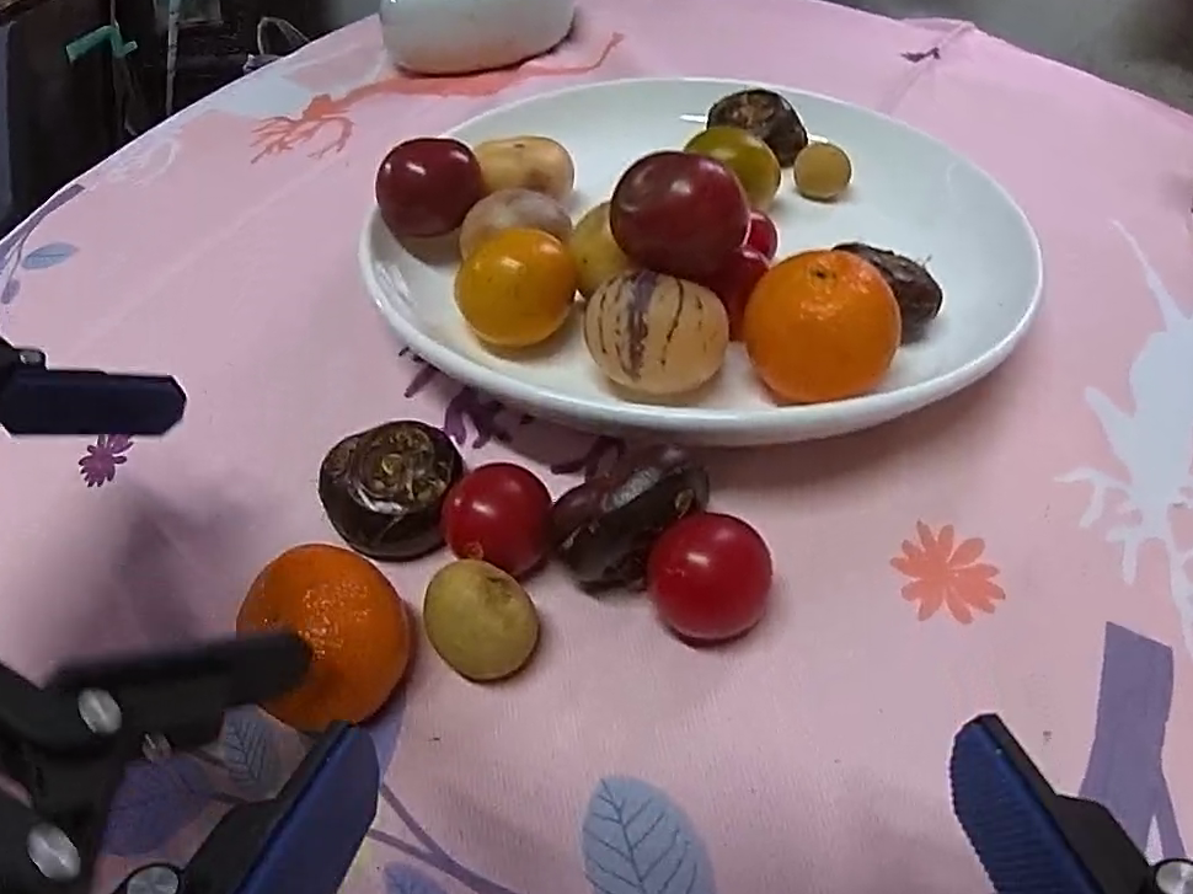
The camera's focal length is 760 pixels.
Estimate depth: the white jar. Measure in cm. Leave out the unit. 39.7
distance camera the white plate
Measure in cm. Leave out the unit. 30.2
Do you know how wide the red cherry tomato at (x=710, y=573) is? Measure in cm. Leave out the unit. 2.9
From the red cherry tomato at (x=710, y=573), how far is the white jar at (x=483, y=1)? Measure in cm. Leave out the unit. 43.3
